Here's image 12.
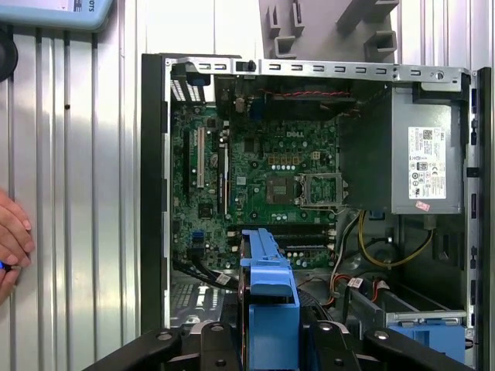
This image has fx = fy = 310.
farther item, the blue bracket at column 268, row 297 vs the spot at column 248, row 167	spot at column 248, row 167
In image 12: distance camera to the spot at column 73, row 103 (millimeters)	459
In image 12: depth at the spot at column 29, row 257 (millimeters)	452
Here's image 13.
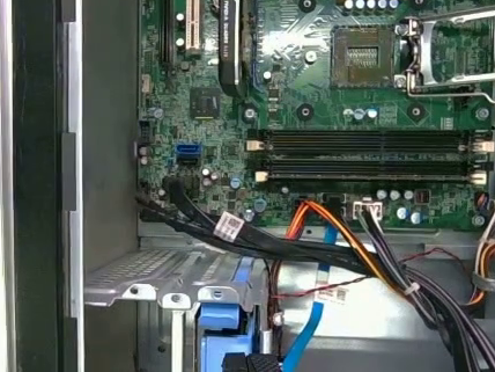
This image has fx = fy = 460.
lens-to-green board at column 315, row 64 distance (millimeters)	328
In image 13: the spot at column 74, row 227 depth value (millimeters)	185
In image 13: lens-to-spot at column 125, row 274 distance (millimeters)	233
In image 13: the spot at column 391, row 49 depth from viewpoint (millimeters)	323
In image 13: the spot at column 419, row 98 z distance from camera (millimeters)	324
